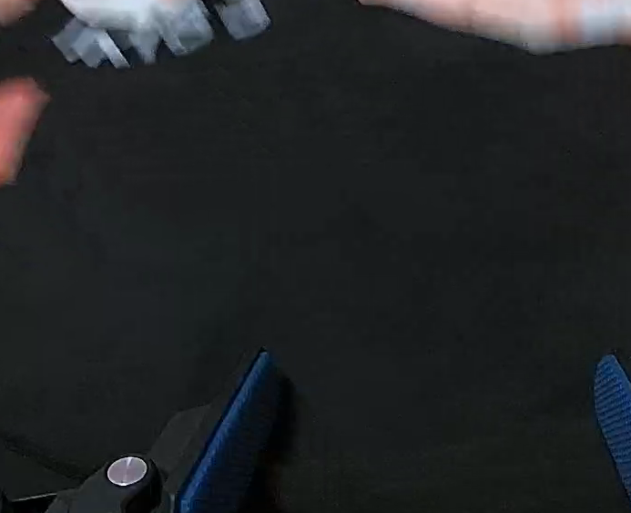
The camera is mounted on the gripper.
The depth of the point at (56, 72) is 8.2 inches.
Measured in 3D, the distance from the point at (397, 53) to the point at (56, 72) is 5.5 inches.
The camera sees the point at (553, 478) at a depth of 4.0 inches.
Of the point at (174, 470) and the point at (37, 194), the camera is farther from the point at (37, 194).
